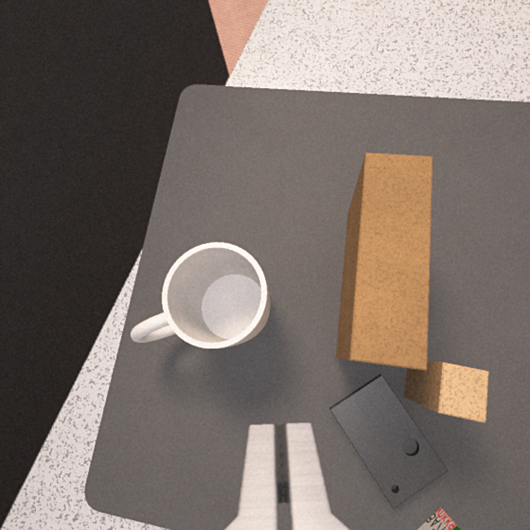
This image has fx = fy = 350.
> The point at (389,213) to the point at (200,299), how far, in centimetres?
17.2 cm.
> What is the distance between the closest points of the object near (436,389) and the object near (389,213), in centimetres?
1.6 cm.
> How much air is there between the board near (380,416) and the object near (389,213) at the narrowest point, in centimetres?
0.8 cm.
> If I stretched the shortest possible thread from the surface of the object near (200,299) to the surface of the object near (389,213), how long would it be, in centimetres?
5.4 cm.
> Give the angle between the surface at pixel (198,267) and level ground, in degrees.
87 deg.
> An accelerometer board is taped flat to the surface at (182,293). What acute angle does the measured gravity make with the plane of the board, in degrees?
3 deg.
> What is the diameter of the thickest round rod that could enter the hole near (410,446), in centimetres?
1.3 cm.
